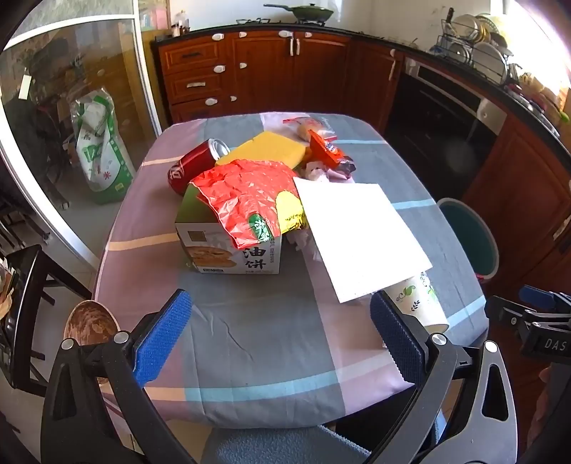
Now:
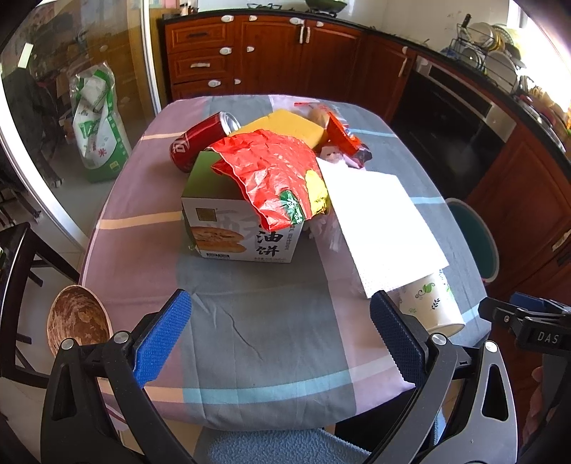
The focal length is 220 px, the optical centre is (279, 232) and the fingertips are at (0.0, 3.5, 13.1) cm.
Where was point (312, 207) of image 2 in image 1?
[281, 225]
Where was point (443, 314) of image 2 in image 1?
[424, 315]
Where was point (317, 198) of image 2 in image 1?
[289, 217]
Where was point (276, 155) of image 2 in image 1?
[247, 183]
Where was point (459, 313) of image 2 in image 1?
[444, 313]
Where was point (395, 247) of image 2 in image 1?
[370, 255]
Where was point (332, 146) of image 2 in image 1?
[316, 161]
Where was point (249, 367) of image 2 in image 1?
[242, 368]
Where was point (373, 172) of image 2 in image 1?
[353, 184]
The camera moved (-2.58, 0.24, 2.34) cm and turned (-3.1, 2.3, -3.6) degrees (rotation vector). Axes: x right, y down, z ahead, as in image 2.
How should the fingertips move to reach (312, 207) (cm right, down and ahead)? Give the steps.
Match in image 1: (281, 225)
Lens distortion: small
Without the rotation = (281, 225) rotated by (3.1, -2.3, 3.6) degrees = (273, 213)
Disparity in x = 273 - 312 = -39 px
Pixels from centre = 273 - 279 = -6 px
Depth = (focal length · move right - pixels from centre · move ahead) / disparity = (220 · (-2.58) - (-6) · 2.34) / (-39) = (-567.6 - (-14.04)) / (-39) = -553.56 / (-39) = 14.2 cm
Right of the camera = (x - centre x) · depth / focal length = (312 - 279) · 14.2 / 220 = 2.1 cm
Down from the camera = (y - centre y) · depth / focal length = (207 - 232) · 14.2 / 220 = -1.6 cm
From the fingertips = (right, down, depth) - fingertips = (2.1, -1.6, 14.2) - (0.0, 3.5, 13.1) = (2.1, -5.1, 1.1) cm
Between the fingers? no
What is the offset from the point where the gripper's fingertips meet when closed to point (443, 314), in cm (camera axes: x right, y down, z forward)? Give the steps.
Match in image 1: (424, 315)
Lens distortion: too large to triangulate
Estimated depth ≈ 14.8 cm
Right of the camera ≈ 15.0 cm
Down from the camera ≈ 7.5 cm
From the fingertips = (right, down, depth) - fingertips = (15.0, 7.5, 14.8) - (0.0, 3.5, 13.1) = (15.0, 4.0, 1.7) cm
Between the fingers? no
